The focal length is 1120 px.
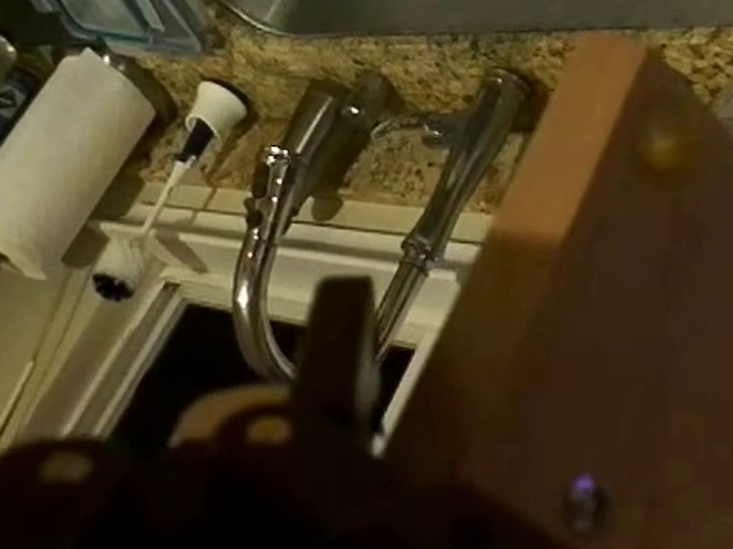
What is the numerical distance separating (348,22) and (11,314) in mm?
689

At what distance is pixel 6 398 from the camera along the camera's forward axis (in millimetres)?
1554

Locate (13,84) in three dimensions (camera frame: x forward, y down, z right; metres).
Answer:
(1.705, -0.281, -0.517)

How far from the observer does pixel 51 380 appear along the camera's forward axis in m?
1.537

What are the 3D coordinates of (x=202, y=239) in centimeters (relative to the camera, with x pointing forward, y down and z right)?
(148.6, -4.7, -21.0)

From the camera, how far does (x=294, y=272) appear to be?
1.376 m

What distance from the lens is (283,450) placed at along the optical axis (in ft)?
0.373

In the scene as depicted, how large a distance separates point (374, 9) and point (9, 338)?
724mm

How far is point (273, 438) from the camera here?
0.378 feet

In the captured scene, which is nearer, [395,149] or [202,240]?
[395,149]

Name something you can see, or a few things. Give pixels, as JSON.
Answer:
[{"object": "door", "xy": [704, 291]}]

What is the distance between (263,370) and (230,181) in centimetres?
56.6

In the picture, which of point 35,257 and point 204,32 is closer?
point 204,32

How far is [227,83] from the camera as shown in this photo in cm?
151.4

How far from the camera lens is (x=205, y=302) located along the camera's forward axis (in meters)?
1.618

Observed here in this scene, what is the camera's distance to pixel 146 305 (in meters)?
1.614

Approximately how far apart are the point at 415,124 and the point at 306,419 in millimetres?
1205

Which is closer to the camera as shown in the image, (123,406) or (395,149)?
(395,149)
